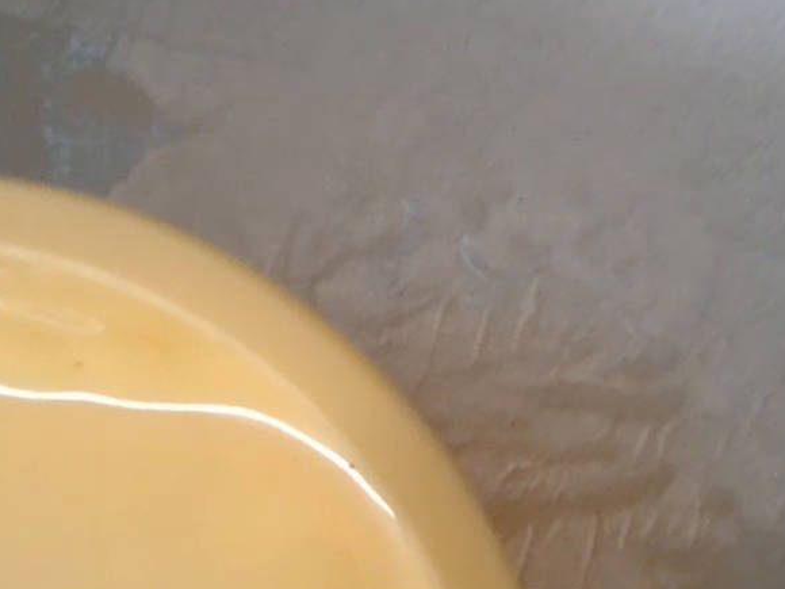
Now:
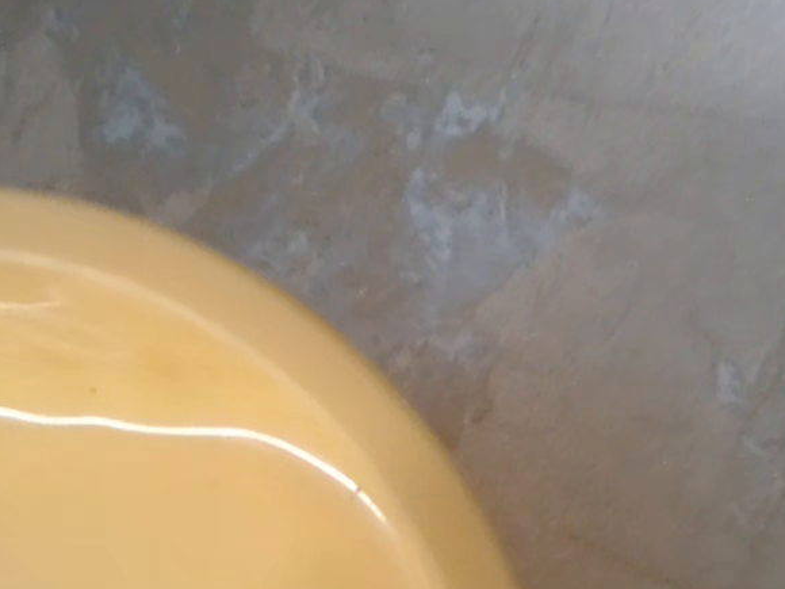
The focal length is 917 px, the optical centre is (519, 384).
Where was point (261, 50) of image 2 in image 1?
out of view
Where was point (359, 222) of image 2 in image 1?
[7, 142]
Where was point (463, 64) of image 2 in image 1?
[82, 9]
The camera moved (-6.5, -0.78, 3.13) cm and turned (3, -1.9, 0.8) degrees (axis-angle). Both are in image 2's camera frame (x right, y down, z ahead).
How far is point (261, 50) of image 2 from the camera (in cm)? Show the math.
In image 1: out of view, so can't triangulate
Estimated depth ≈ 15.5 cm
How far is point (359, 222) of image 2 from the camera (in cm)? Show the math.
In image 1: (7, 142)
Lens distortion: small, but non-square pixels can throw off triangulation
Estimated depth ≈ 14.4 cm
